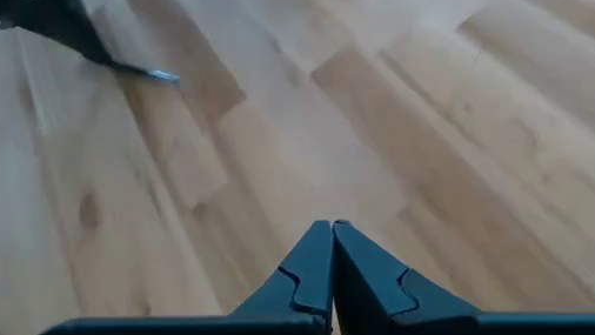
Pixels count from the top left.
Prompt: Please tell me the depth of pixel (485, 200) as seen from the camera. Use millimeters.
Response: 200 millimeters.

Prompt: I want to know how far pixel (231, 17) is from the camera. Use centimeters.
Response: 32.5 centimeters.

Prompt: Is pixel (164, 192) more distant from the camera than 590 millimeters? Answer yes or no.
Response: No.

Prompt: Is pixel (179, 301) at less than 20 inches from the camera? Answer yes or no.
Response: Yes.

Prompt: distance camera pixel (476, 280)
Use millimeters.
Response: 187 millimeters.

